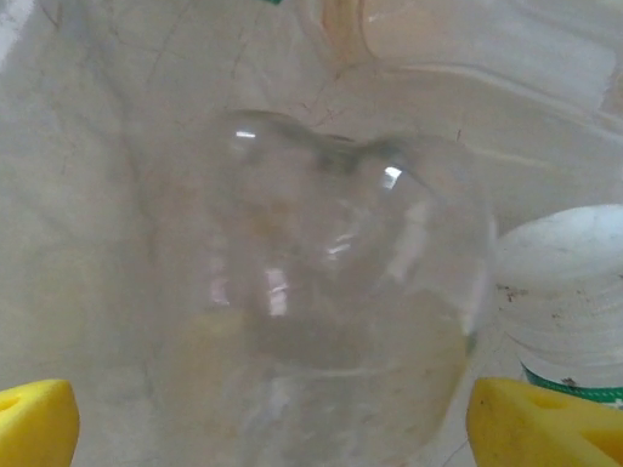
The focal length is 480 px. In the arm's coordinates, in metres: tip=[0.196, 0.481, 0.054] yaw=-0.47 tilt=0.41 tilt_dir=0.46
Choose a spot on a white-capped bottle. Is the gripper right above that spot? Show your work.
White-capped bottle: pixel (587, 309)
Going straight down, the gripper lands at: (238, 340)
Error right in the picture ≈ 0.067 m
Error up in the picture ≈ 0.015 m
Picture right, in the arm's axes = (cos(yaw), sin(yaw)) = (cos(-0.47), sin(-0.47)) = (0.892, -0.453)
Picture up, in the arm's axes = (-sin(yaw), cos(yaw)) = (0.453, 0.892)
Move = error right · picture right + error up · picture up = 0.067 · (0.892, -0.453) + 0.015 · (0.453, 0.892) = (0.067, -0.017) m
Goal = tip + move = (0.196, 0.481) + (0.067, -0.017) = (0.263, 0.464) m
Length of the move = √(0.067² + (-0.017)²) = 0.069 m
Lined up (within 0.02 m)? 0.069 ≥ 0.02, so no
